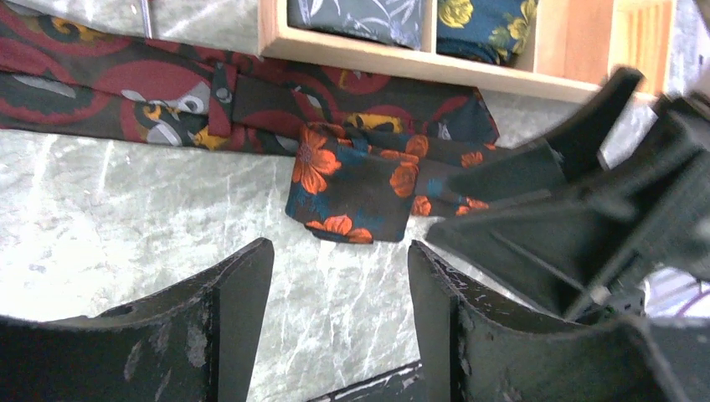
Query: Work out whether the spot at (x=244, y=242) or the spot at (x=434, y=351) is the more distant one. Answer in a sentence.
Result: That would be the spot at (x=244, y=242).
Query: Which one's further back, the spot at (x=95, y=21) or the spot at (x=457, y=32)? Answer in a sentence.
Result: The spot at (x=457, y=32) is more distant.
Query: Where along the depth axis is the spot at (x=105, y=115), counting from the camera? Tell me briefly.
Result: About 0.210 metres.
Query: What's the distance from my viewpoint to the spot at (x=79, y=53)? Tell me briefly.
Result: 0.194 metres, roughly.
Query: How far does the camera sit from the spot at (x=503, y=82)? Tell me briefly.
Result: Somewhere near 0.316 metres.
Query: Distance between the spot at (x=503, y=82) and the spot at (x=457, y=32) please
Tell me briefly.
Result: Roughly 0.078 metres.
